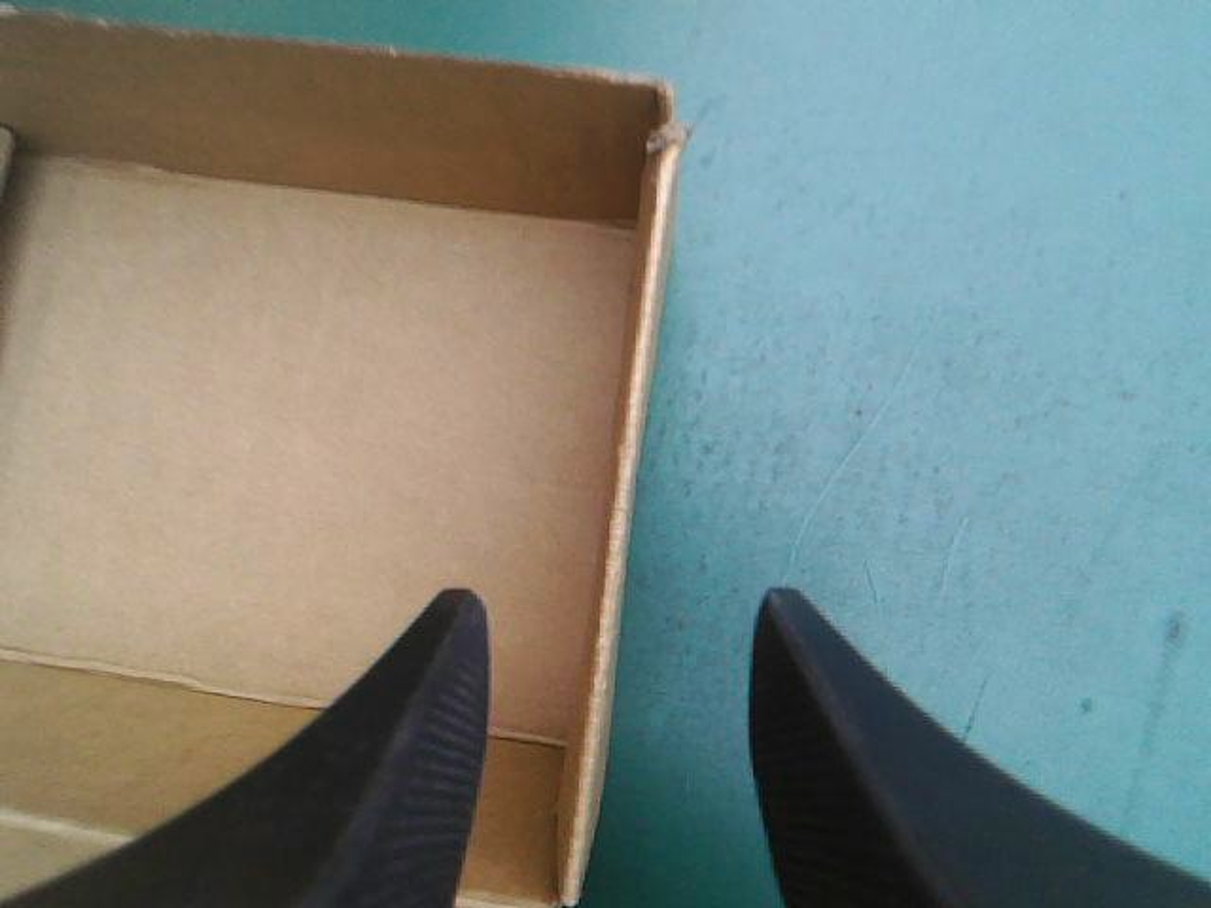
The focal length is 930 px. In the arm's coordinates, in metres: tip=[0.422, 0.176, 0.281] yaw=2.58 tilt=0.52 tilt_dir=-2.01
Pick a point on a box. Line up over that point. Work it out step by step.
Box: pixel (284, 379)
Going straight down, the gripper lands at: (643, 598)
Gap right in the image ≈ -0.125 m
Gap up in the image ≈ 0.070 m
Image right, in the arm's axes = (cos(yaw), sin(yaw)) = (cos(2.58), sin(2.58)) = (-0.846, 0.533)
Image up, in the arm's axes = (-sin(yaw), cos(yaw)) = (-0.533, -0.846)
Move = gap right · image right + gap up · image up = -0.125 · (-0.846, 0.533) + 0.070 · (-0.533, -0.846) = (0.068, -0.126) m
Target = tip + move = (0.422, 0.176) + (0.068, -0.126) = (0.490, 0.050) m
Distance to move = √(0.068² + (-0.126)²) = 0.143 m
Lined up to begin with (within 0.02 m)? 0.143 ≥ 0.02, so no
